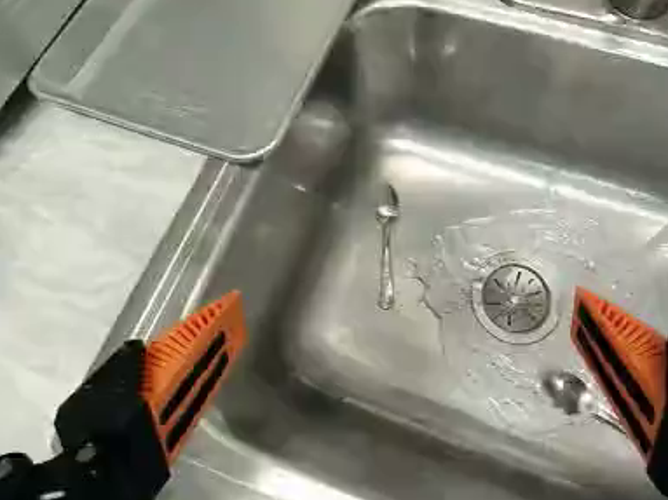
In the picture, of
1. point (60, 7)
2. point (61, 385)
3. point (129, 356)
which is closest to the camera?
point (129, 356)

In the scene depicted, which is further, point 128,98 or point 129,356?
point 128,98

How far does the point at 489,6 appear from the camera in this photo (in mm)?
362

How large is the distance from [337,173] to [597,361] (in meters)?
0.399

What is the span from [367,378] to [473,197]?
0.260 m

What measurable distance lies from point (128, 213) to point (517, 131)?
41.8 centimetres

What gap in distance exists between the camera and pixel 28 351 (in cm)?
35.9

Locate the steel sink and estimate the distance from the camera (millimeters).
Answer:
(337,415), 462 millimeters

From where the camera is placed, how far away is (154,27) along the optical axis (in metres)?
0.412

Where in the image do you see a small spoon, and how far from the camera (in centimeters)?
[388,250], 53.6 centimeters

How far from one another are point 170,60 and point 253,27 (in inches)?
3.24

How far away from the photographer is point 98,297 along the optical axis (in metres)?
0.361

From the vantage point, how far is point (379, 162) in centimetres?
54.9

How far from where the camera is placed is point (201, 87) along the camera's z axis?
1.266 feet

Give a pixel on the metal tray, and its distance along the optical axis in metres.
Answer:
[224,14], 0.405 metres

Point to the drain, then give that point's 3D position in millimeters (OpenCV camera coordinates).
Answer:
(513,298), at (222, 62, 494)

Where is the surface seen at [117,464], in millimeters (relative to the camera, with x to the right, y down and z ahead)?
(-53, 53, 120)

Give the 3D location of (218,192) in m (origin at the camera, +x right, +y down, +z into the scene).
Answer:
(-0.094, -0.049, 0.366)

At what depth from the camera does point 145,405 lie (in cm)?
13.1

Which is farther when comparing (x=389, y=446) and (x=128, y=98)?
(x=389, y=446)

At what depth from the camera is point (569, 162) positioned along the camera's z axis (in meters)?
0.475
